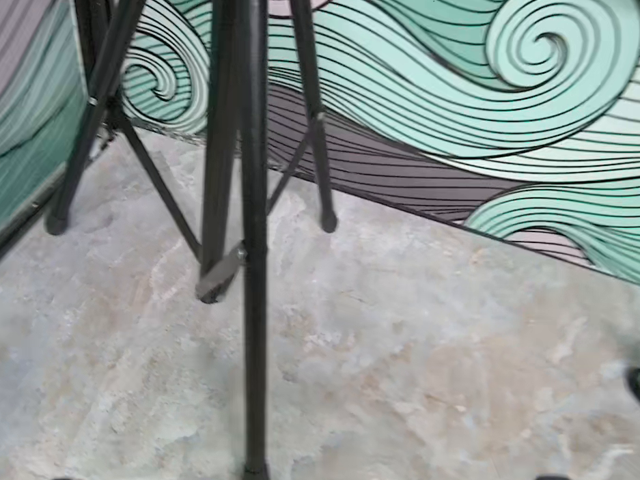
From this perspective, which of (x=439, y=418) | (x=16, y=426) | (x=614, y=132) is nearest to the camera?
(x=16, y=426)

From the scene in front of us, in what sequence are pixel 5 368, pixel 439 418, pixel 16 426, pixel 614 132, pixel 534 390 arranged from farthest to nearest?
pixel 614 132 > pixel 534 390 > pixel 439 418 > pixel 5 368 > pixel 16 426

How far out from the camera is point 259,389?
26.0 centimetres

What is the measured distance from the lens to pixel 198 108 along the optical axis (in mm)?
534

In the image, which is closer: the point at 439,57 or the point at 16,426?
the point at 16,426

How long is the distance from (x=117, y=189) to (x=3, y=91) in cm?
12.2

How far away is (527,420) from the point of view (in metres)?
0.381

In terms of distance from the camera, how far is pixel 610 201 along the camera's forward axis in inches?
20.12

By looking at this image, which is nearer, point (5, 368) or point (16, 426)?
point (16, 426)

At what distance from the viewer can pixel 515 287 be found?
48.3 cm

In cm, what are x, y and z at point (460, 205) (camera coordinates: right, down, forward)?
(16.4, -3.8, 54.4)

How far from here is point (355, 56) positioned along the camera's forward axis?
1.524 ft

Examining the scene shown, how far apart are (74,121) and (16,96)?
86mm

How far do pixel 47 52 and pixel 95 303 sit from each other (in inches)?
9.70

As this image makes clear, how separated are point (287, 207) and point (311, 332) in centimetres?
14.7

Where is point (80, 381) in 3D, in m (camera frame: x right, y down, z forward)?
(-0.171, 0.094, 0.323)

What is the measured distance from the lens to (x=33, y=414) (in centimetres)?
30.2

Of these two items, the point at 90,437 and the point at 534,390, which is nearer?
the point at 90,437

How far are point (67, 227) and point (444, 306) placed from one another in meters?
0.356

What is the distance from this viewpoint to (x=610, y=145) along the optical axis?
1.555 ft

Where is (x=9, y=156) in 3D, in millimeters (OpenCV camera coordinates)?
(-294, -74, 427)

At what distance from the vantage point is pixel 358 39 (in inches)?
17.89

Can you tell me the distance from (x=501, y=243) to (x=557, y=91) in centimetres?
16.0
